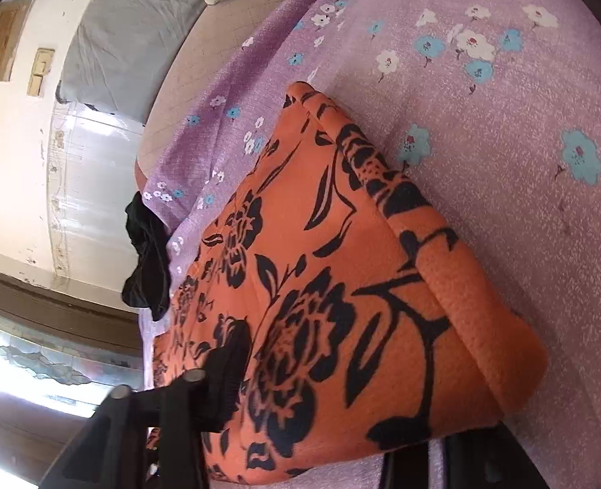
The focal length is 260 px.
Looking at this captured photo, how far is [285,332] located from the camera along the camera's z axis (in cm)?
10.8

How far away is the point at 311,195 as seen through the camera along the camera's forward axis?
0.130 meters

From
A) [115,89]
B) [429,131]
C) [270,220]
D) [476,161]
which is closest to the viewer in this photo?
[476,161]

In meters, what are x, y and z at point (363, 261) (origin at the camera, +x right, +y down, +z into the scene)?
(0.023, 0.006, 0.093)

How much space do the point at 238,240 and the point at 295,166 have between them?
7.1 cm

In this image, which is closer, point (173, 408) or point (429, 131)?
point (173, 408)

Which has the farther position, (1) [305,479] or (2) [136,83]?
(2) [136,83]

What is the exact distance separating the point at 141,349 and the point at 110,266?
442 millimetres

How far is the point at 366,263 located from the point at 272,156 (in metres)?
0.126

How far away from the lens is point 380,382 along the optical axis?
6.6cm

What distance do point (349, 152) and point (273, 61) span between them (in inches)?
12.69

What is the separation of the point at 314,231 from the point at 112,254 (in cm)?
120.2

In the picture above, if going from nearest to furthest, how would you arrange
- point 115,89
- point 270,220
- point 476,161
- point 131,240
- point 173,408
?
point 173,408, point 476,161, point 270,220, point 115,89, point 131,240

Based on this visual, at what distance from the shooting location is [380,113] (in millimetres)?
145

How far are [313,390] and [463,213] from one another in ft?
0.298

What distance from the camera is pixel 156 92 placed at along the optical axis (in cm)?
46.4

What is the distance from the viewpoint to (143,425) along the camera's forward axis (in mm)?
62

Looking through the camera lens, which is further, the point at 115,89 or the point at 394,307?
the point at 115,89

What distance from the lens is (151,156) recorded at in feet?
1.534

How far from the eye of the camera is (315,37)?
0.269 meters

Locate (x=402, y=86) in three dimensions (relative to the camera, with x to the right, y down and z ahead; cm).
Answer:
(6.5, -10.1, 13.2)

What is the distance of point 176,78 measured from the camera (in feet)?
1.273

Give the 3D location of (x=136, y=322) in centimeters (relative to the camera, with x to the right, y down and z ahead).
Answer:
(-85.0, 39.7, 109.9)
